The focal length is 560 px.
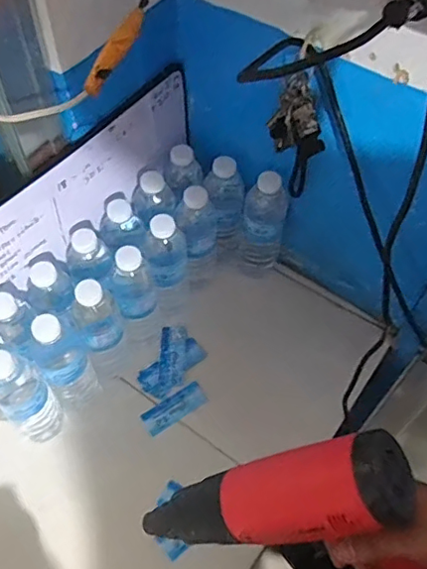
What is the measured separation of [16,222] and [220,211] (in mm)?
293

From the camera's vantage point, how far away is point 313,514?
1.436 ft

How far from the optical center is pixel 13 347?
66.2cm

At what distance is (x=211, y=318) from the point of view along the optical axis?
2.784 feet

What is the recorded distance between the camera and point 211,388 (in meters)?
0.815

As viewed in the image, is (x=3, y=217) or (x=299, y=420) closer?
(x=3, y=217)

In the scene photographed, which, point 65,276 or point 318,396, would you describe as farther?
point 318,396

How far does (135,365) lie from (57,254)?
207 mm

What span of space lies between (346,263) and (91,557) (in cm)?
52.7

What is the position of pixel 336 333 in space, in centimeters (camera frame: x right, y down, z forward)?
(19.5, 7.9, 90.1)

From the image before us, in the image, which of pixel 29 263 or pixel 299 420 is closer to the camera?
pixel 29 263

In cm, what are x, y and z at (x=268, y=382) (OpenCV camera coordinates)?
(8.0, 14.4, 82.2)

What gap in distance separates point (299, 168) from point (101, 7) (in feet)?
1.009

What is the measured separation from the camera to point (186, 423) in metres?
0.788

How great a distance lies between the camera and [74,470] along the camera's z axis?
74.5 cm

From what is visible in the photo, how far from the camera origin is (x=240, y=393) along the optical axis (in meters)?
0.815

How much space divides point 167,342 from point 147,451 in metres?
0.164

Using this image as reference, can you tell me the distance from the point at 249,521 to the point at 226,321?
0.402 meters

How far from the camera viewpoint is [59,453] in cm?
75.6

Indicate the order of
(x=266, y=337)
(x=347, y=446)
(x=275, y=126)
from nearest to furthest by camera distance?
(x=347, y=446) < (x=275, y=126) < (x=266, y=337)

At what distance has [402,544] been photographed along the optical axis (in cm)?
44.8

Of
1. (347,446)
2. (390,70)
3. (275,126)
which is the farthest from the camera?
(275,126)

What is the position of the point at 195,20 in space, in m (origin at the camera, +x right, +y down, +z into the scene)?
(-0.023, -0.320, 0.678)
